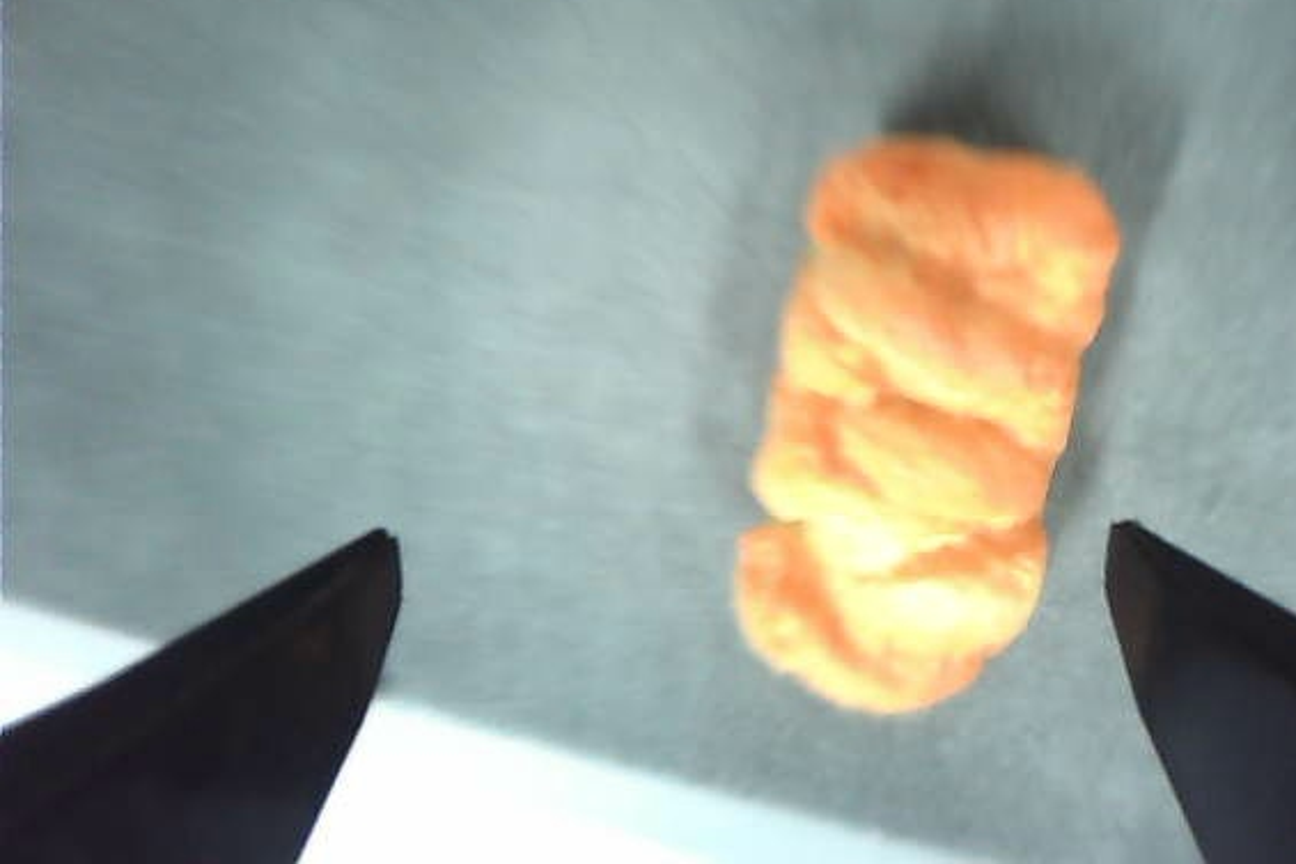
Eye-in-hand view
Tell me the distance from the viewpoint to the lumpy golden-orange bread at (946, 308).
179 mm.
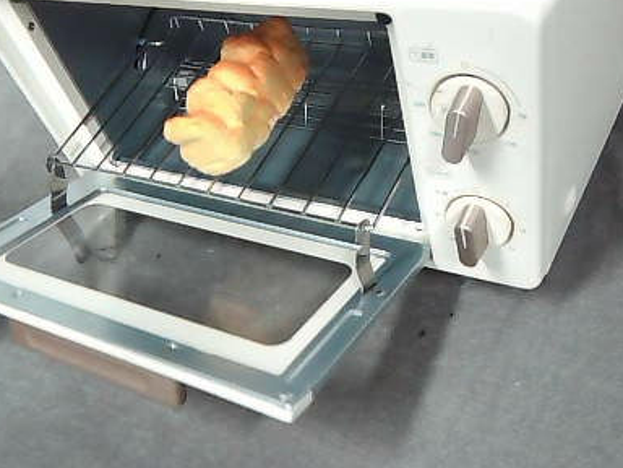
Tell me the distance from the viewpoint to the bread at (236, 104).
428 mm.
